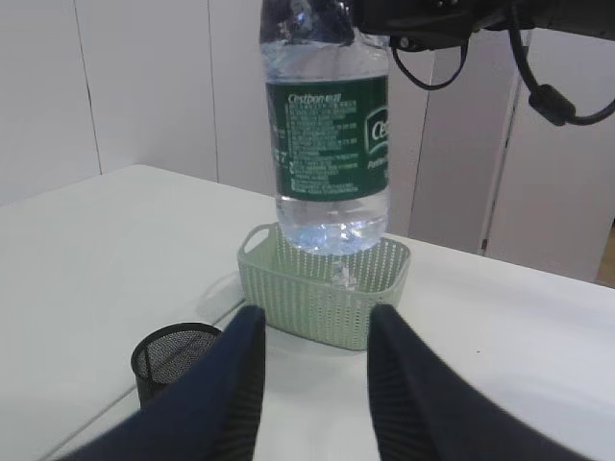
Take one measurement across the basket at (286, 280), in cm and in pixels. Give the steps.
Real span ≈ 19.4 cm
Edges: (241, 277), (398, 297)
Span in pixels = √((398 − 241)² + (297 − 277)²) = 158 px
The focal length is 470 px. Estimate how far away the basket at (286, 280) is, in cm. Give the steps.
Distance from the camera = focal length × real span / span in pixels = 470 × 19.4 / 158 = 57.7 cm
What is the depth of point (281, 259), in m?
0.683
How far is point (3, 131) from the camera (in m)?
0.900
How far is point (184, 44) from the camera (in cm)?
121.4
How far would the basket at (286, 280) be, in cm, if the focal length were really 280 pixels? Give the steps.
Distance from the camera = focal length × real span / span in pixels = 280 × 19.4 / 158 = 34.4 cm
